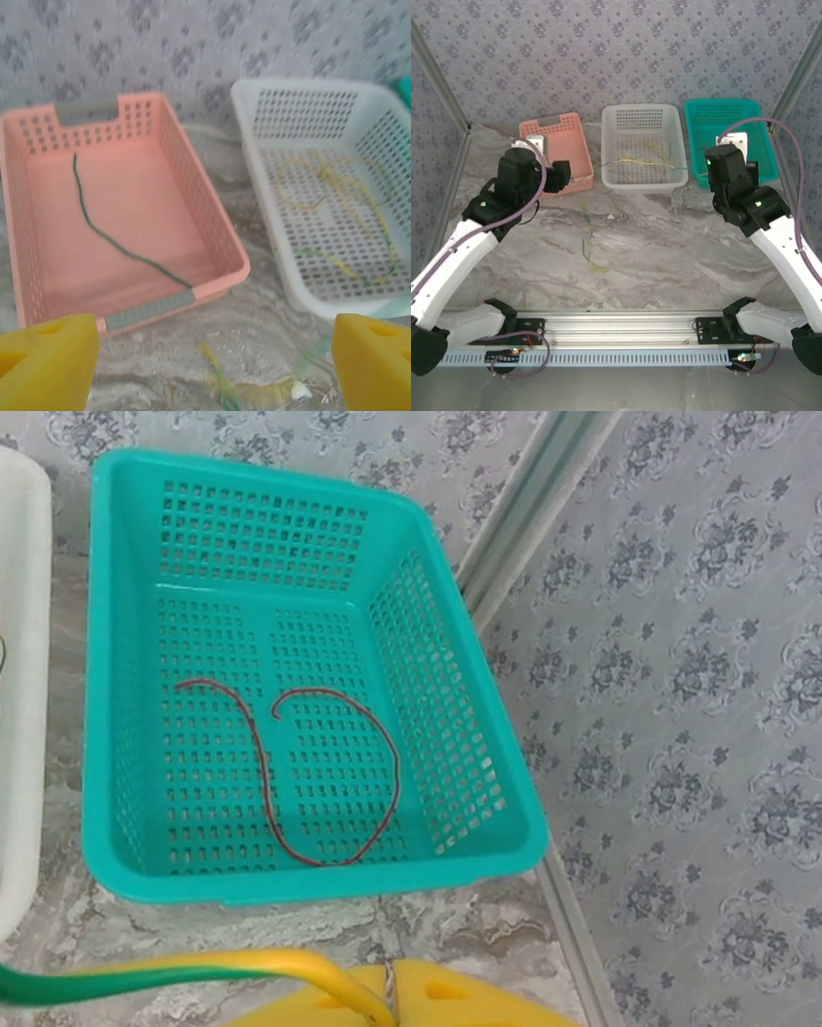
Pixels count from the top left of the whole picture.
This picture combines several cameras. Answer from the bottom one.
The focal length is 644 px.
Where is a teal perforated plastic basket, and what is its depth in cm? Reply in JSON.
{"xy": [445, 671], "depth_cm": 48.7}
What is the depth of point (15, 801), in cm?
30.0
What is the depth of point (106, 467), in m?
0.45
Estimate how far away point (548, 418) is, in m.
0.55
